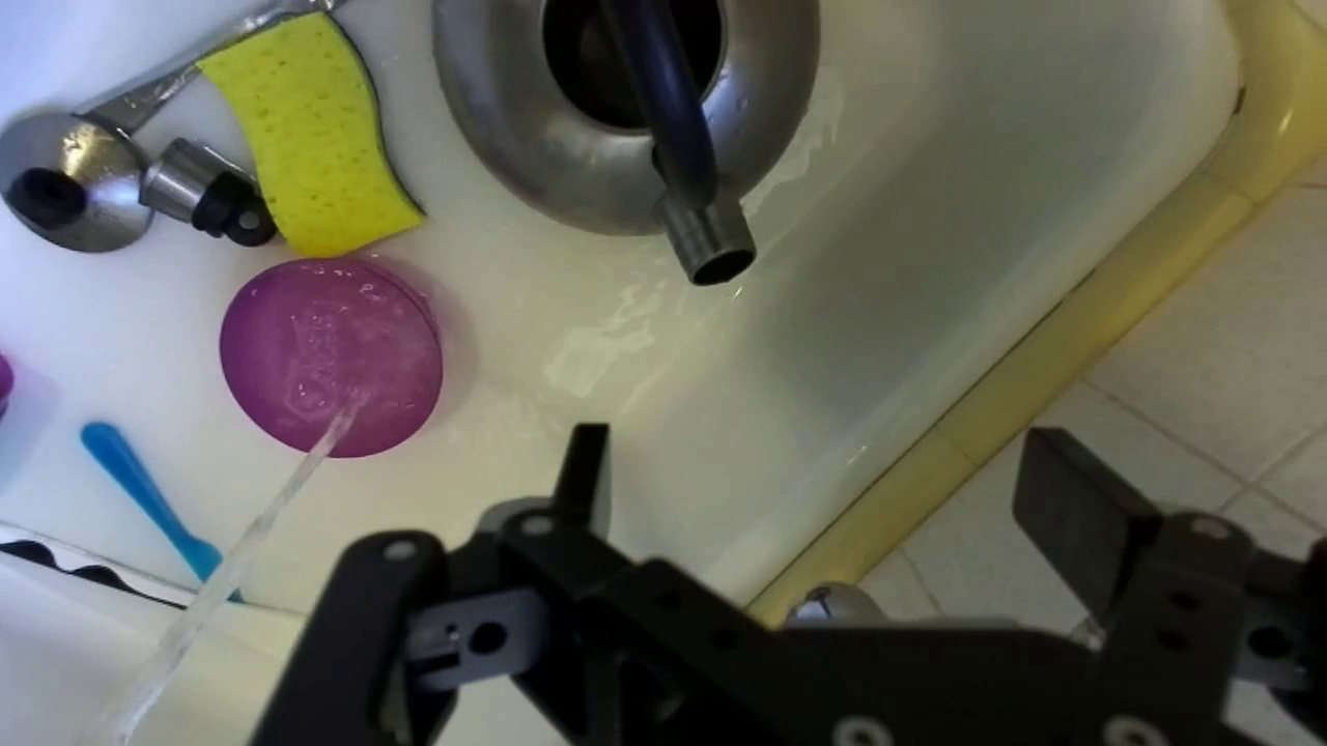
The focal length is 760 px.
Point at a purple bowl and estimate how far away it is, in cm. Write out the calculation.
Position in the image: (329, 327)
Edges: (221, 358), (442, 358)
Span in the image = 442 - 221 = 221 px
True span ≈ 11.9 cm
Distance from the camera = focal length × true span / span in the image = 760 × 11.9 / 221 = 40.9 cm
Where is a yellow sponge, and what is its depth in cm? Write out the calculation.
Position in the image: (292, 81)
Edges: (257, 168), (377, 110)
Span in the image = √((377 - 257)² + (168 - 110)²) = 133 px
True span ≈ 7.3 cm
Distance from the camera = focal length × true span / span in the image = 760 × 7.3 / 133 = 41.7 cm
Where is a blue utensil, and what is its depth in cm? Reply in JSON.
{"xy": [104, 441], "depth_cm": 47.5}
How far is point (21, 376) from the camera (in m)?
0.46
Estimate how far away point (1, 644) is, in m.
0.49
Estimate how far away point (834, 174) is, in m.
0.45
